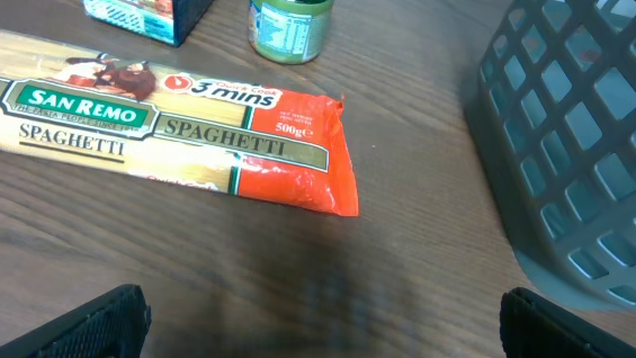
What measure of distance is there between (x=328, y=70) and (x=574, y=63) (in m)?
0.186

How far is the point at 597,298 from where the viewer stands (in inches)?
8.44

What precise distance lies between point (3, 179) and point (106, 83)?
7.7cm

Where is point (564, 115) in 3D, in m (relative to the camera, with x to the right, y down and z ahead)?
(0.142, -0.037, 0.206)

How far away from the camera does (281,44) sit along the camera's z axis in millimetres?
294

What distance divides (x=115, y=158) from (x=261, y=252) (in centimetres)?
9.9

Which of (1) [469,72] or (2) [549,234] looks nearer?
(2) [549,234]

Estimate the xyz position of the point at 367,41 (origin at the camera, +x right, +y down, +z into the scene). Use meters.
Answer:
(0.050, -0.138, 0.362)

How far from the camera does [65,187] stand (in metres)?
0.210

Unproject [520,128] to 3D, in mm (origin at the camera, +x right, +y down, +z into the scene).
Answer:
(137, -34, 244)

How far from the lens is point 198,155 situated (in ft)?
0.694

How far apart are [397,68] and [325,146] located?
0.527 ft

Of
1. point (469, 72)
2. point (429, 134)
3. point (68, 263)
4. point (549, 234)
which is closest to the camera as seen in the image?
point (68, 263)

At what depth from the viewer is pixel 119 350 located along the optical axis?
0.085 m

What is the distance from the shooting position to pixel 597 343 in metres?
0.063

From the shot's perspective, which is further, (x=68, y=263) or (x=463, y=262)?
(x=463, y=262)

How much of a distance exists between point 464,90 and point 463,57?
2.21 inches

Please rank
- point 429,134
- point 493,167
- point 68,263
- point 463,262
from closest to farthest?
1. point 68,263
2. point 463,262
3. point 493,167
4. point 429,134

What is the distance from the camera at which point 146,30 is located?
286mm

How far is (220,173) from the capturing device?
0.214 meters

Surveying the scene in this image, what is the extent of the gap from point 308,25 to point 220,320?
21.9 centimetres

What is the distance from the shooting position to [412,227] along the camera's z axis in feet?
0.810

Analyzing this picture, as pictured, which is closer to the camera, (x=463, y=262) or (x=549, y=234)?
(x=549, y=234)
